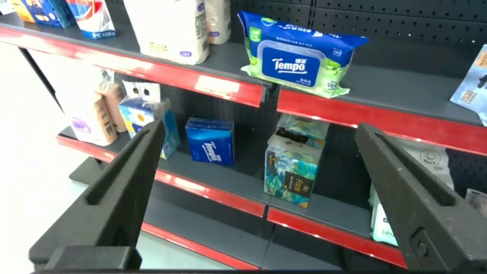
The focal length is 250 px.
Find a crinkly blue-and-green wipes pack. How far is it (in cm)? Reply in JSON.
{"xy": [300, 56], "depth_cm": 39.3}
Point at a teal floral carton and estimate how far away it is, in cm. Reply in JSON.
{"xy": [312, 129], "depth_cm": 67.6}
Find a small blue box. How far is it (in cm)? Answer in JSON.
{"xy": [210, 132], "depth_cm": 77.7}
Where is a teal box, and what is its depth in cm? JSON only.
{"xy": [293, 157], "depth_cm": 61.2}
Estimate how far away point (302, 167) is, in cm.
61.4
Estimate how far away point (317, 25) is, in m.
0.643
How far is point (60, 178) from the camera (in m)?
1.511
